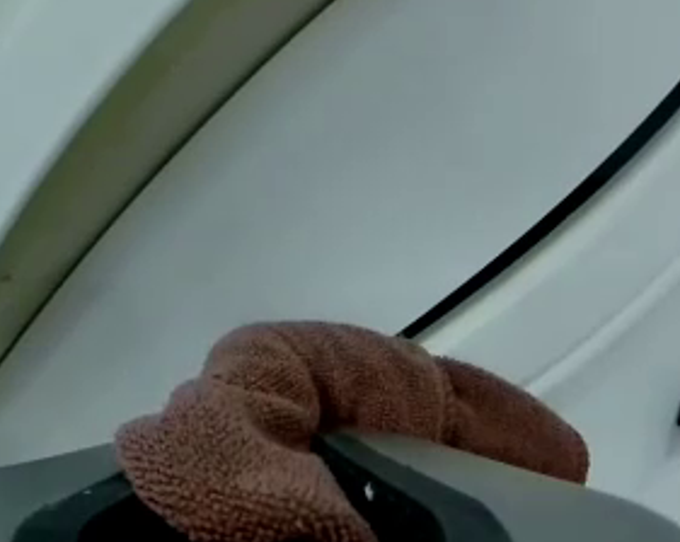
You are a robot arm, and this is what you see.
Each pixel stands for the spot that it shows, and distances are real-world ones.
I'm wondering how far the point at column 8, row 306 is from the point at column 88, row 296.
About 3.1 cm
I want to know how far the point at column 521, row 257 is from the camera.
About 11.1 cm
how far is the point at column 511, row 376 from the point at column 390, row 286 in real life
About 5.0 cm
How far is the point at column 473, row 117 from me, looking through this camera?
About 10.1 cm
Estimate the real-world distance between the point at column 168, row 216 and the point at column 473, row 117.
About 10.0 cm
Is the point at column 511, row 376 less than 6 cm from the camera?
No
For this image, determine the depth of the point at column 390, row 286.
About 11.3 cm
